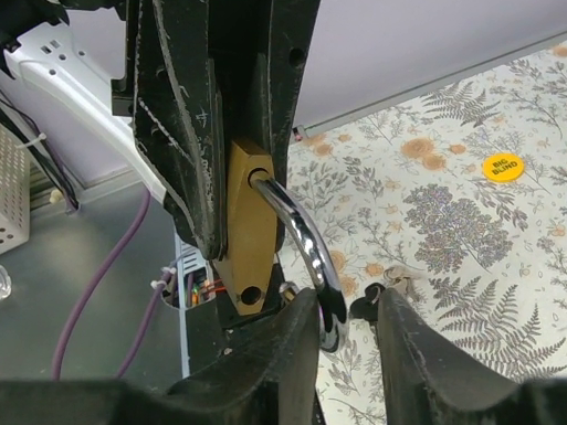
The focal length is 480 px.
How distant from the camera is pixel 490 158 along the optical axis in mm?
593

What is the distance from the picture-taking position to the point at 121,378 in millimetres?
539

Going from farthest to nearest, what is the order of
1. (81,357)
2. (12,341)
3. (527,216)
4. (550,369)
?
(12,341) → (81,357) → (527,216) → (550,369)

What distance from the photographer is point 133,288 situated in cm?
63.5

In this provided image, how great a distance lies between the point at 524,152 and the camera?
0.579 m

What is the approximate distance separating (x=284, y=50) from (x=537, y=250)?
398 mm

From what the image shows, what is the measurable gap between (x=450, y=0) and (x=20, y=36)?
60.8 centimetres

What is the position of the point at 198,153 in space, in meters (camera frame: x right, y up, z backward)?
(-0.032, 0.022, -0.190)

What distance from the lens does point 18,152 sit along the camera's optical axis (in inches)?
36.49

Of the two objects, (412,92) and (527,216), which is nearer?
(527,216)

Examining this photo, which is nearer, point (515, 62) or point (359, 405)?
point (359, 405)

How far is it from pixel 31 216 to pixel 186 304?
1.299 feet

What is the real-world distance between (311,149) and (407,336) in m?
0.645

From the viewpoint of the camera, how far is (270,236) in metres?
0.195

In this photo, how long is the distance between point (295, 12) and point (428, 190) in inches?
17.08

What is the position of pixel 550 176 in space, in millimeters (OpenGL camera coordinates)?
(321, 45, -537)

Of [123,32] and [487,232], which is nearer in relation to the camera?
[487,232]

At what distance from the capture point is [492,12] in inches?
30.89

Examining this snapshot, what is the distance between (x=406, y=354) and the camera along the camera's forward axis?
0.087 meters

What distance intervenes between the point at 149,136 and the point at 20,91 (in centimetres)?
60.6

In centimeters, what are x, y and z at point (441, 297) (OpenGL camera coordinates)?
(16.4, -8.8, -47.5)

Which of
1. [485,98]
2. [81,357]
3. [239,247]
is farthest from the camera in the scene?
[485,98]

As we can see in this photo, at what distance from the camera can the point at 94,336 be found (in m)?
0.599
